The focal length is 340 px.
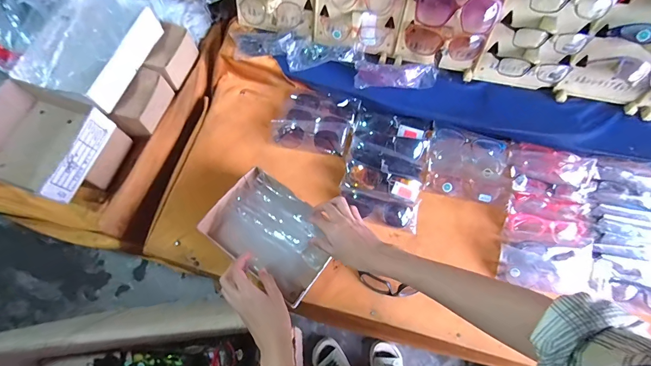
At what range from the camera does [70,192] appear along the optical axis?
1.758 ft

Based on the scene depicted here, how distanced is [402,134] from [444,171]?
0.358 feet

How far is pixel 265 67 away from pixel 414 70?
0.982 ft

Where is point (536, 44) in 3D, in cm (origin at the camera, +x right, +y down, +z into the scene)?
(37.7, -24.7, 60.0)

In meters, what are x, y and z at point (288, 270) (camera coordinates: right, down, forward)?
(-0.063, 0.147, 0.567)

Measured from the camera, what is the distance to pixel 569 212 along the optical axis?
60.2cm

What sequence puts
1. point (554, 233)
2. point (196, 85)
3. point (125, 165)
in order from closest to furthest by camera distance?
1. point (554, 233)
2. point (125, 165)
3. point (196, 85)

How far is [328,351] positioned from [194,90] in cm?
91.2

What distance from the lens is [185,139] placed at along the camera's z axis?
70.0cm

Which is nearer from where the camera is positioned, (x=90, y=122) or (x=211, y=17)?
(x=90, y=122)

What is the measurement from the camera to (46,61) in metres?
0.582

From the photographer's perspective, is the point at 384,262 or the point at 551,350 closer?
the point at 551,350

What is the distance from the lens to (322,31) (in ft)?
2.285

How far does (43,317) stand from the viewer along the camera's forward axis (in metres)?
1.166

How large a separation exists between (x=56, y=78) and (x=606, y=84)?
0.993m

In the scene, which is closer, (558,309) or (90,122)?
(558,309)

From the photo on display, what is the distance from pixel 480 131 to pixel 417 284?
390mm

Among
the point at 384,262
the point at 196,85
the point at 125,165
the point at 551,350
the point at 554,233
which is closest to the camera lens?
the point at 551,350

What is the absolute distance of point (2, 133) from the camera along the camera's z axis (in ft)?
1.802

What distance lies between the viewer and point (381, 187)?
640mm

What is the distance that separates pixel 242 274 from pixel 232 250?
11.9 cm

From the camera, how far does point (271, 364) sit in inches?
15.72

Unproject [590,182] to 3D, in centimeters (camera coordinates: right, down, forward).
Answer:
(49.9, -0.2, 63.2)
